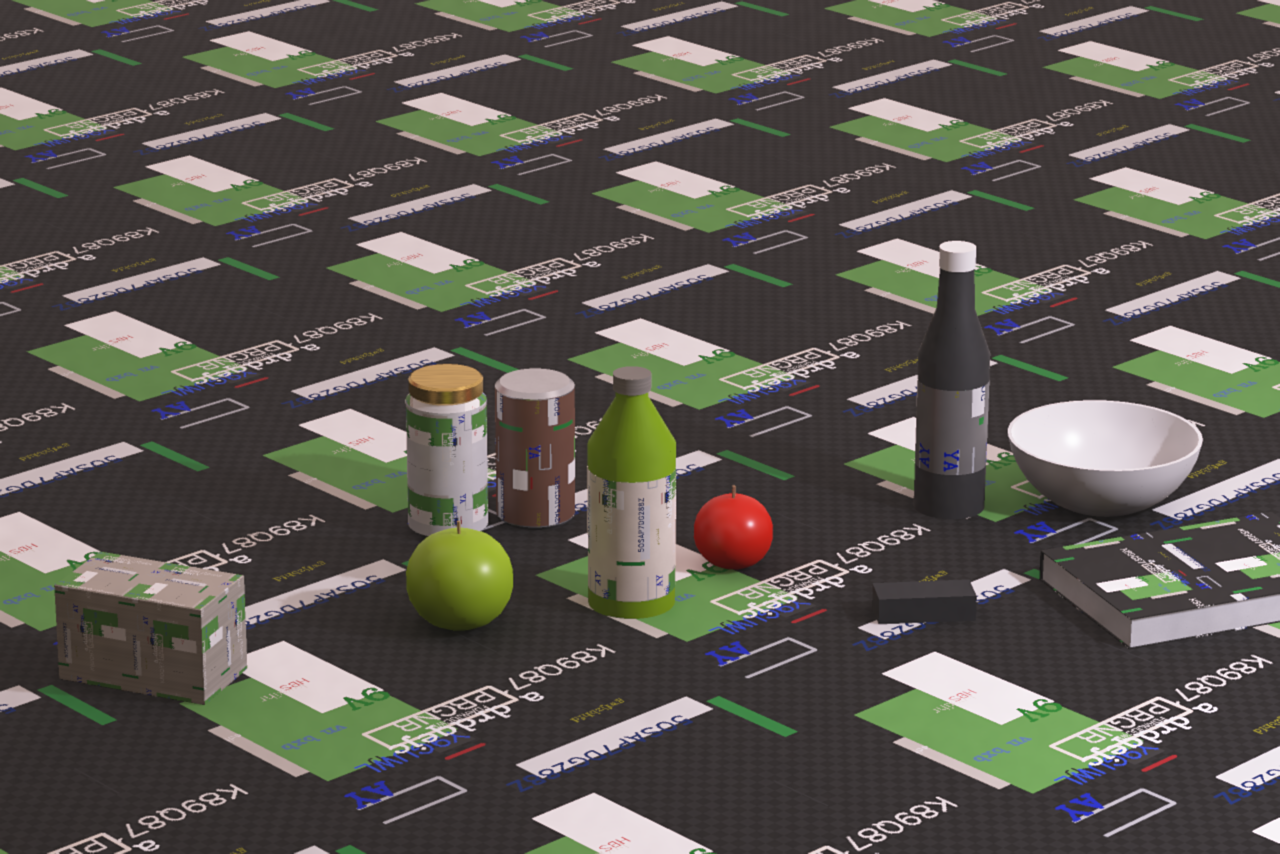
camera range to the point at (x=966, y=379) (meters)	3.21
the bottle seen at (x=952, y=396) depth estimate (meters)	3.21
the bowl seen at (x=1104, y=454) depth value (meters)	3.34
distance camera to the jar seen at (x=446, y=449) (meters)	3.17
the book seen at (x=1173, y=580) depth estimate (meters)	3.07
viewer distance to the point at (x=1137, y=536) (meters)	3.15
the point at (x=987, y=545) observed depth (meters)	3.20
